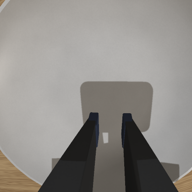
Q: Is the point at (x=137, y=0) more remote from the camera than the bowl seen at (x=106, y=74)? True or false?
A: False
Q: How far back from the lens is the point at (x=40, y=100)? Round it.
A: ~11 cm
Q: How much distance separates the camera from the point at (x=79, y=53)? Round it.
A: ~10 cm
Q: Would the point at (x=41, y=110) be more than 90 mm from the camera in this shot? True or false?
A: True
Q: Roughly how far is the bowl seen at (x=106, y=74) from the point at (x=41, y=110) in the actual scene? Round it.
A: ~6 cm
